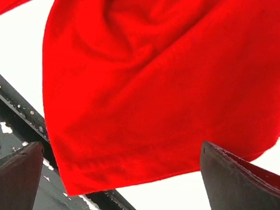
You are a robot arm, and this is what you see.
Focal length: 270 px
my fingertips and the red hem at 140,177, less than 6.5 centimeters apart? Yep.
